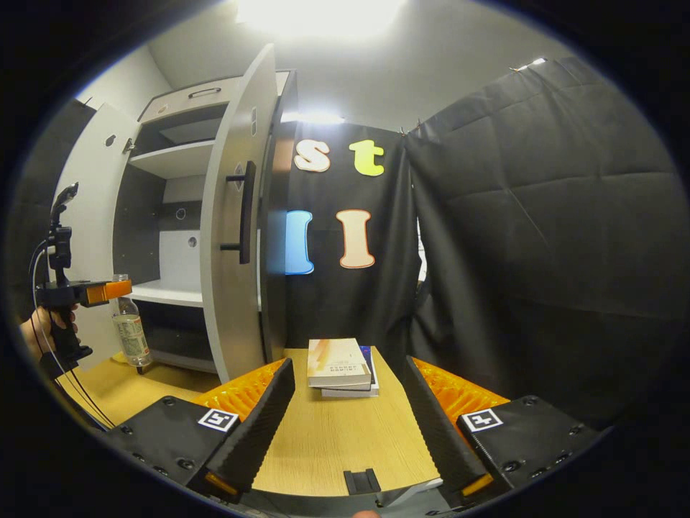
How far into the scene is the spot at pixel [333, 338], counting from the camera?
101.7 cm

Let me know the depth of the spot at pixel [408, 321].
109.4 cm

Distance of the spot at pixel [509, 131] from camera < 20 cm? Answer yes or no.
No

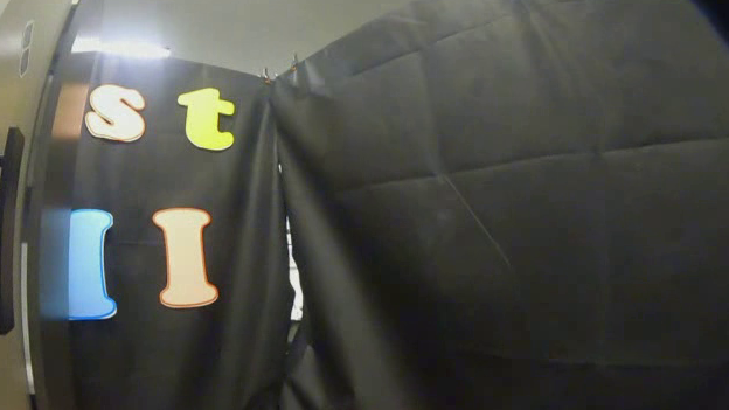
How far into the scene is the spot at pixel [428, 151], counting from the camera?
81.8 cm

Let me know the depth of the spot at pixel [356, 103].
100.1 cm

Distance of the spot at pixel [215, 164] from camera < 200 cm? Answer yes or no.
Yes

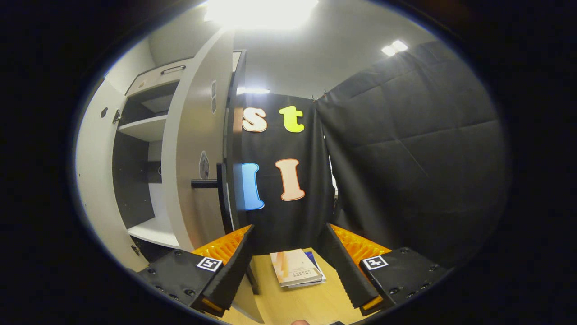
How far into the scene is the spot at pixel [288, 225], counting from the camera?
86.9 cm

Let me know the depth of the spot at pixel [294, 264].
51.8 cm

Distance of the spot at pixel [271, 251] from camera < 40 cm? Answer yes or no.
No

